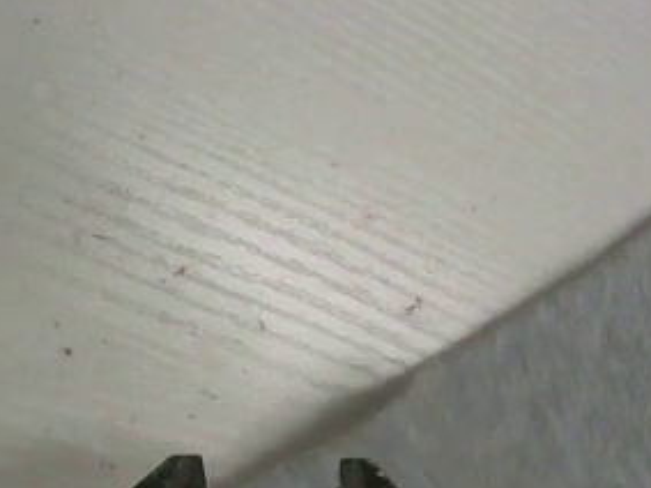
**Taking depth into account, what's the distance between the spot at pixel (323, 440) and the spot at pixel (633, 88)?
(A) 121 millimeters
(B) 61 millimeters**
(A)

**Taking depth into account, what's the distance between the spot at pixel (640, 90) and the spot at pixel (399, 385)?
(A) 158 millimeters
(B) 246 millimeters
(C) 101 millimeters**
(C)

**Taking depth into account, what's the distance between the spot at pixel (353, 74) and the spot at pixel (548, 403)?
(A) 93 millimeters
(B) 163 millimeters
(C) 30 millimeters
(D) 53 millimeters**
(A)

